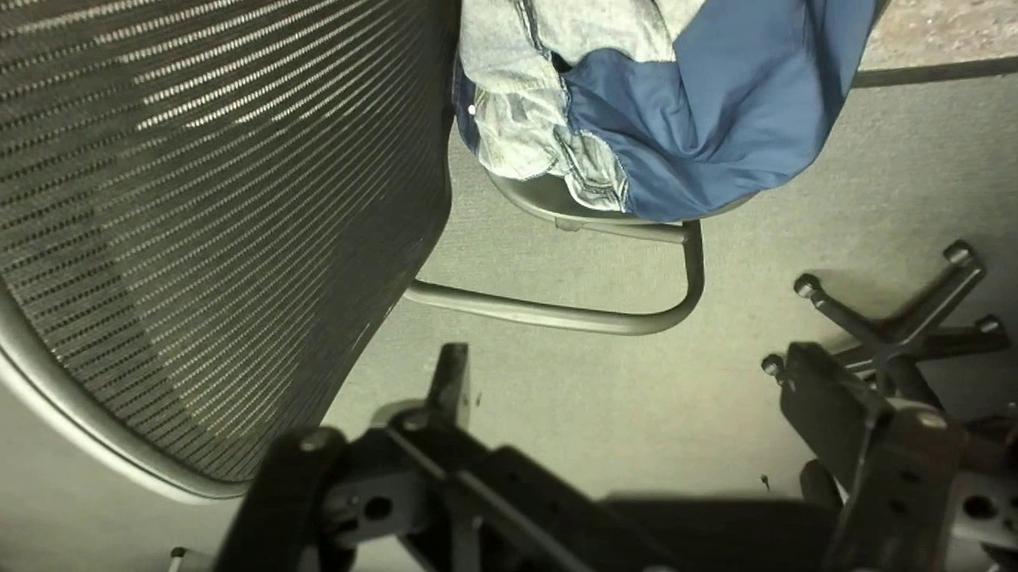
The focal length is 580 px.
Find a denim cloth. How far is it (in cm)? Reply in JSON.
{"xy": [700, 119], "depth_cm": 54.5}
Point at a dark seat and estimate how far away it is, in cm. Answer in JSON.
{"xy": [549, 197], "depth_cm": 74.6}
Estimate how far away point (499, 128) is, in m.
0.66
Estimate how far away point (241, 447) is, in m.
0.42
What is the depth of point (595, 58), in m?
0.55
